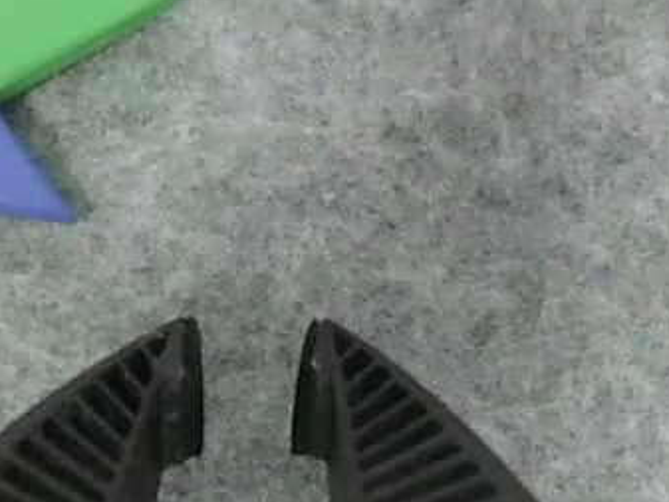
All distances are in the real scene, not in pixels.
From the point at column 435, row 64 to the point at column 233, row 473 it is 3 inches.
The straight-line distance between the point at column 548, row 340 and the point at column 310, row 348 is 2 inches.
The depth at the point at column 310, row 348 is 5 inches.
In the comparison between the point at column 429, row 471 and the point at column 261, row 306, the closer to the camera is the point at column 429, row 471.
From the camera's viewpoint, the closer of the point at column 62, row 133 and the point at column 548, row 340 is the point at column 62, row 133.
